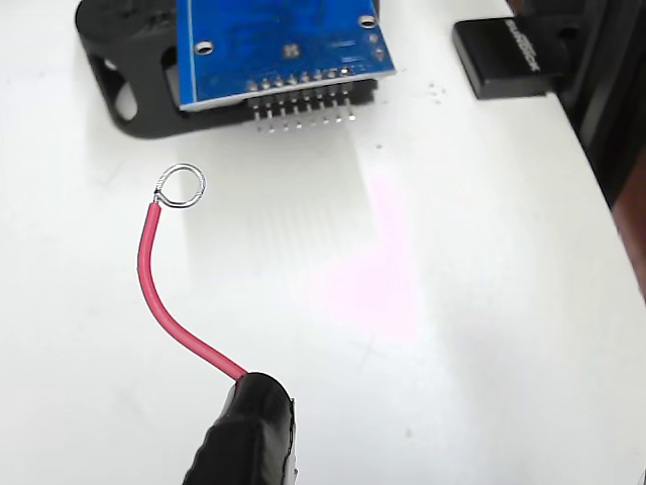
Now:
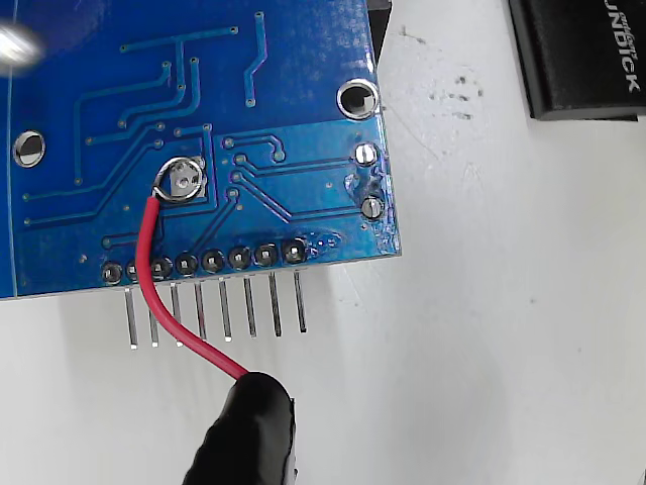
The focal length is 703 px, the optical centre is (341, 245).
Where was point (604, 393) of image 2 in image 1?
[558, 243]
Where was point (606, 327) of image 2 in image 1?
[548, 204]
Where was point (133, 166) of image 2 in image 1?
[262, 49]
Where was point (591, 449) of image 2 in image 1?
[559, 279]
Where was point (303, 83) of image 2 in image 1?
[342, 18]
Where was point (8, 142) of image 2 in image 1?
[191, 46]
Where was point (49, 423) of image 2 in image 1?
[167, 291]
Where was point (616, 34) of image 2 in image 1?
[520, 45]
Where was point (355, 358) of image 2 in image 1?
[384, 227]
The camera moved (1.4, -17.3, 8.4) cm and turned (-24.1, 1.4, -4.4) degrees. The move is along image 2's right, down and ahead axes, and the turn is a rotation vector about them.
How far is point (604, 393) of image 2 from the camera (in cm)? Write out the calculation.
Same point in image 1: (558, 243)
Lens distortion: too large to triangulate
Depth by eye: about 21.0 cm
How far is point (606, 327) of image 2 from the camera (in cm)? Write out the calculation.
Same point in image 1: (548, 204)
Lens distortion: too large to triangulate
Depth by eye: about 21.2 cm
